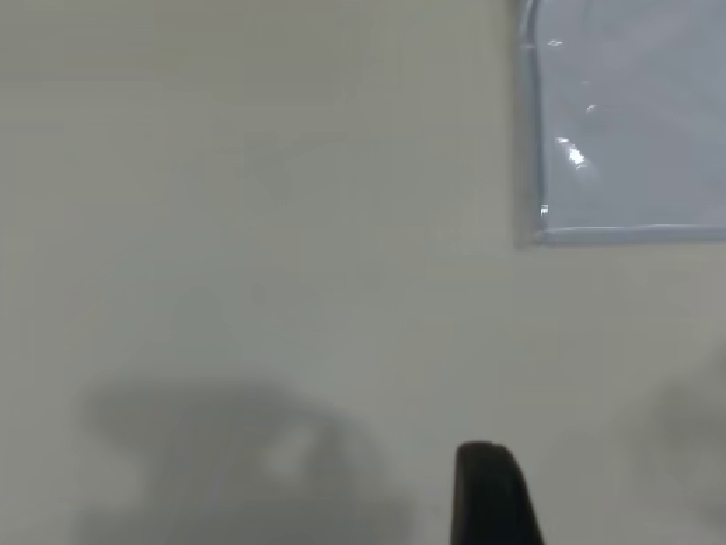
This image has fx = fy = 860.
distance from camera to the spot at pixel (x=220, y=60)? 482 mm
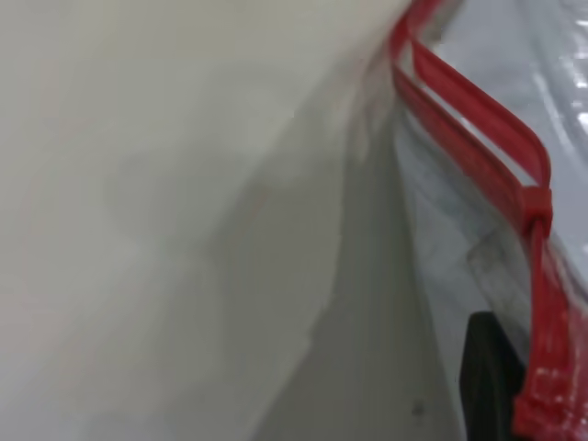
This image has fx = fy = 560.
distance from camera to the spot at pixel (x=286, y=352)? 176 mm
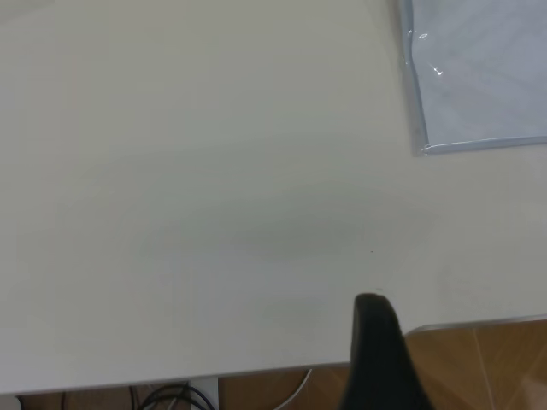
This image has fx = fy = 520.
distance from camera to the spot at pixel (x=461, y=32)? 602 mm
